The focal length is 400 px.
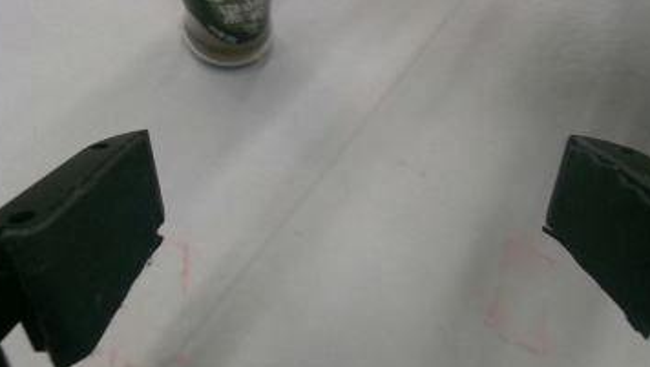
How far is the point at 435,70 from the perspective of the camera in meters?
0.21

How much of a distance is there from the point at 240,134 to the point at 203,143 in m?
0.02

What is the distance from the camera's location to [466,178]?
0.623 feet

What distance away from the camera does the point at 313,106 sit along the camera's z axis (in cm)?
18.9

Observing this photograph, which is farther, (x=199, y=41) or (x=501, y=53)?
(x=501, y=53)

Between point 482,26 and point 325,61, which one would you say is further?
point 482,26

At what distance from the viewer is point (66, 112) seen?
16.4cm

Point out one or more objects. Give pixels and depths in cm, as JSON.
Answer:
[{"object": "jar", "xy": [225, 11], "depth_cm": 15.4}]

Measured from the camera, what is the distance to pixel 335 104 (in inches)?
7.54

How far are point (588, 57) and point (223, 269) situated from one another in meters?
0.25

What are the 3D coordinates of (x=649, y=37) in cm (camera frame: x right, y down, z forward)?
(22.2, -10.0, 26.6)

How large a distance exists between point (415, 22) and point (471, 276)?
142 mm

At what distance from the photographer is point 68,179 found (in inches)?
2.46

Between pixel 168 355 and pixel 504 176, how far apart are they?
16.7cm

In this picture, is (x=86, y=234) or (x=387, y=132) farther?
(x=387, y=132)

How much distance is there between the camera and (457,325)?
0.529 ft

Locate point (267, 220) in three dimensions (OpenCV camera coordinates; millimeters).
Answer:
(-23, 15, 163)

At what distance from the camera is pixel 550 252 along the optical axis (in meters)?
0.18
